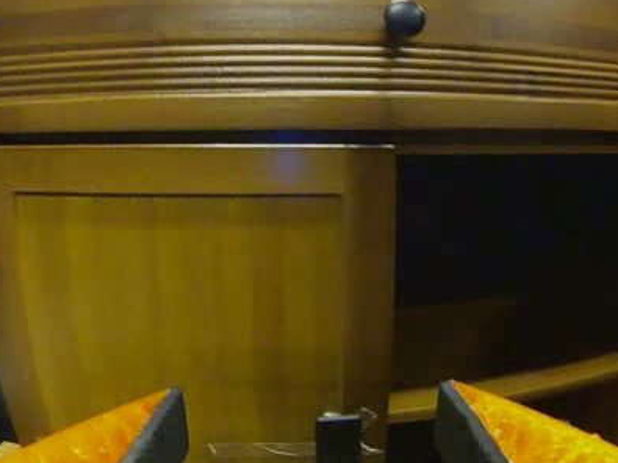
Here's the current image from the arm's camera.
Need to know the nearer one: the wooden shoe cabinet at <329, 58> or the spot at <532, 379>. -> The wooden shoe cabinet.
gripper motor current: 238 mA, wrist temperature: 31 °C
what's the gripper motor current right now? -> 238 mA
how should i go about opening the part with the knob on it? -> grip the knob and pull gently
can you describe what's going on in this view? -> the camera is facing a piece of brown wooden furniture with a flat panel on the left and a dark open space on the right. grooved trim runs across the upper part. two gripper fingers with orange and dark grey parts poke in from the bottom corners.
Camera-to-point at <22, 301> range in cm? -> About 27.3 cm.
Please tell me the depth of the black knob at <404, 19> as seen from the camera. Give it in cm. -> About 26.1 cm.
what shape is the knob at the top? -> round
